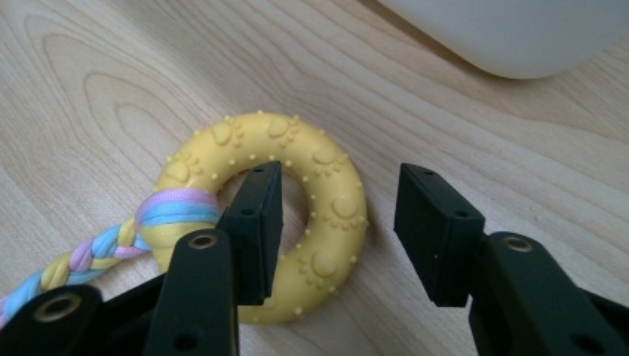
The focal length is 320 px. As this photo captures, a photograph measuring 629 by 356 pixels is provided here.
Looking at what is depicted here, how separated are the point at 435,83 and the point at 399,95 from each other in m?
0.017

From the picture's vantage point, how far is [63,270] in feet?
0.320

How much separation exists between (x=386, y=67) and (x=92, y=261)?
0.428ft

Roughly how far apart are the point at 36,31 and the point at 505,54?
0.195 m

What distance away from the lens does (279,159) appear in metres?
0.107

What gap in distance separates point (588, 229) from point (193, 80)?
0.164m

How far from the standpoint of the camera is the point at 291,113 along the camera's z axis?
0.130 meters

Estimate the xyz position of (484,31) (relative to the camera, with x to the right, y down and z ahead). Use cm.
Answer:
(6.2, -5.3, 11.6)

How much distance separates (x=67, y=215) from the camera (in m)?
0.116

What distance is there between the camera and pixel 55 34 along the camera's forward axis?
0.140 m

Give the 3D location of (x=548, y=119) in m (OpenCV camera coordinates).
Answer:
(0.096, -0.024, 0.132)

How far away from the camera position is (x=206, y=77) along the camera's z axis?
13.5 centimetres

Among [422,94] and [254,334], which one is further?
[422,94]

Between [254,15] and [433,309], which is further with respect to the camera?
[254,15]

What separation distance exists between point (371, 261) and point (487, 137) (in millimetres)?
69

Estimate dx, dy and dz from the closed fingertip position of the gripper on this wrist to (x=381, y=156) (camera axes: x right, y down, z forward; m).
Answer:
(0.018, -0.015, 0.013)

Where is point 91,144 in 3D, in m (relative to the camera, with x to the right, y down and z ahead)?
(-0.087, -0.013, 0.125)

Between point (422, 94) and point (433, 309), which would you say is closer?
point (433, 309)

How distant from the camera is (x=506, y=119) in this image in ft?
0.431

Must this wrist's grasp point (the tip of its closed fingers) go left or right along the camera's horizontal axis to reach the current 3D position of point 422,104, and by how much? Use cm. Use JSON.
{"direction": "right", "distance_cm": 3.6}

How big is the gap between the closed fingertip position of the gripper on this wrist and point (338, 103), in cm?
4.2

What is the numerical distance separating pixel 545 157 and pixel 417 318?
81mm

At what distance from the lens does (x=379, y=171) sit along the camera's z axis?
124 millimetres

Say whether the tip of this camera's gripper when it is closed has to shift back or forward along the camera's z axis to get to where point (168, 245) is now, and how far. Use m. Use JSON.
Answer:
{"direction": "back", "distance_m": 0.020}

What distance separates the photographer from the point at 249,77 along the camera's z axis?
13.5cm
